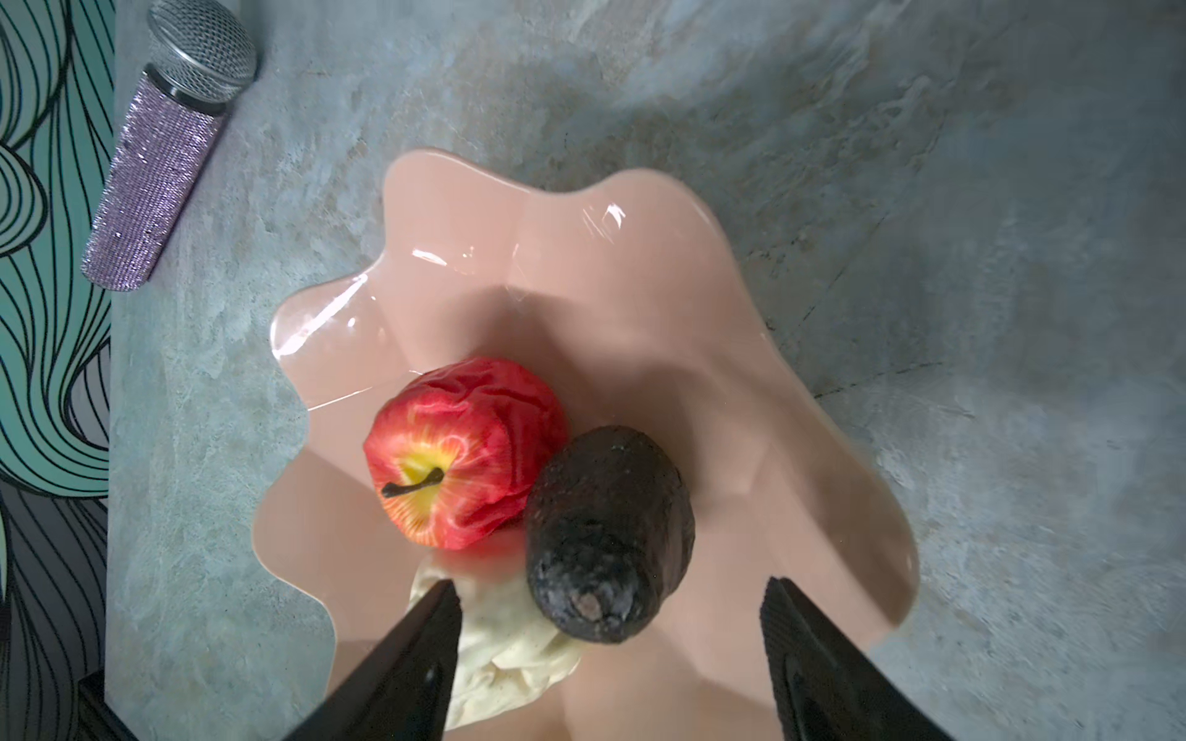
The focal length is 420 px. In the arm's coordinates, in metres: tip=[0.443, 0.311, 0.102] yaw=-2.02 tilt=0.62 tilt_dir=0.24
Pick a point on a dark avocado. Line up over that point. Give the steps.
Dark avocado: at (611, 526)
Spot straight below the gripper: (619, 585)
Gap right in the image ≈ -0.004 m
Gap up in the image ≈ 0.011 m
Image right, in the arm's axes = (cos(yaw), sin(yaw)) = (cos(-2.02), sin(-2.02)) = (-0.434, -0.901)
Image up, in the arm's axes = (-sin(yaw), cos(yaw)) = (0.901, -0.434)
Move = gap right · image right + gap up · image up = -0.004 · (-0.434, -0.901) + 0.011 · (0.901, -0.434) = (0.012, -0.001) m
New position = tip + move = (0.443, 0.311) + (0.012, -0.001) = (0.455, 0.310) m
Length of the move = √(0.012² + (-0.001)²) = 0.012 m
Lined up before moving (within 0.02 m)? 0.012 < 0.02, so yes
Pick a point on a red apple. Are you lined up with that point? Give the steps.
Red apple: at (463, 438)
Spot straight below the gripper: (619, 585)
Gap right in the image ≈ -0.062 m
Gap up in the image ≈ 0.027 m
Image right, in the arm's axes = (cos(yaw), sin(yaw)) = (cos(-2.02), sin(-2.02)) = (-0.434, -0.901)
Image up, in the arm's axes = (-sin(yaw), cos(yaw)) = (0.901, -0.434)
Move = gap right · image right + gap up · image up = -0.062 · (-0.434, -0.901) + 0.027 · (0.901, -0.434) = (0.051, 0.044) m
New position = tip + move = (0.443, 0.311) + (0.051, 0.044) = (0.494, 0.355) m
Length of the move = √(0.051² + 0.044²) = 0.067 m
Lined up (within 0.02 m)? 0.067 ≥ 0.02, so no
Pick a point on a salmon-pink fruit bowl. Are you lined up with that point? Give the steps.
Salmon-pink fruit bowl: at (590, 284)
Spot straight below the gripper: (619, 585)
Gap right in the image ≈ -0.030 m
Gap up in the image ≈ 0.079 m
Image right, in the arm's axes = (cos(yaw), sin(yaw)) = (cos(-2.02), sin(-2.02)) = (-0.434, -0.901)
Image up, in the arm's axes = (-sin(yaw), cos(yaw)) = (0.901, -0.434)
Move = gap right · image right + gap up · image up = -0.030 · (-0.434, -0.901) + 0.079 · (0.901, -0.434) = (0.084, -0.007) m
New position = tip + move = (0.443, 0.311) + (0.084, -0.007) = (0.527, 0.304) m
Length of the move = √(0.084² + (-0.007)²) = 0.084 m
Lined up (within 0.02 m)? 0.084 ≥ 0.02, so no
